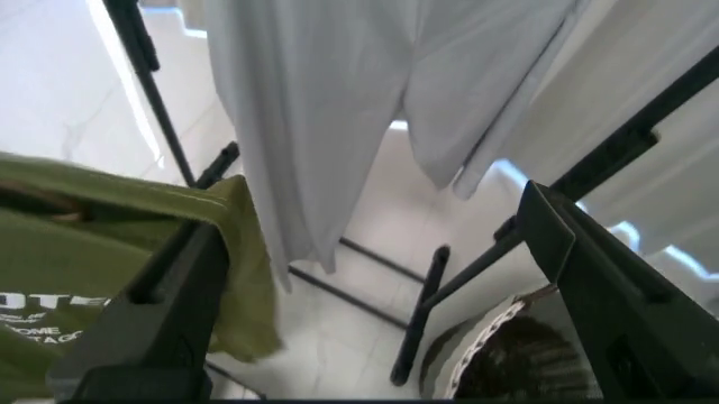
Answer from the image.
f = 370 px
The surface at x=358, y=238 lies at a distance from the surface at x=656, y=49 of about 868 millimetres.
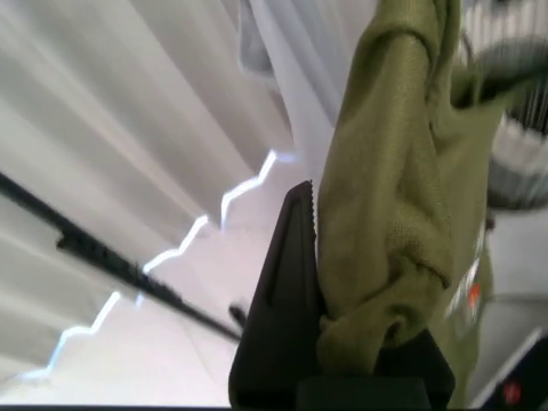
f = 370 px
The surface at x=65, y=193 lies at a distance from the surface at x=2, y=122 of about 265 millimetres.
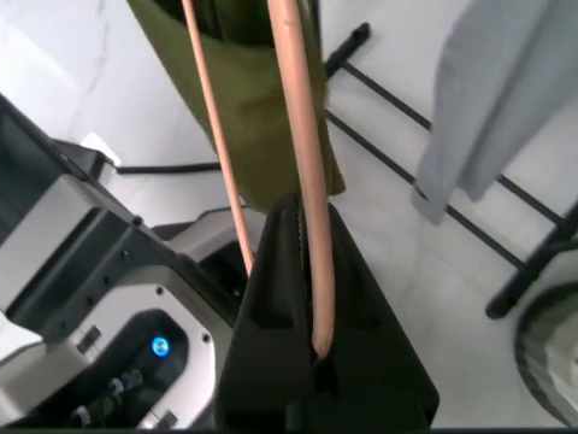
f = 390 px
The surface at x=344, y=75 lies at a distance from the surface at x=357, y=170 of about 283 millimetres.
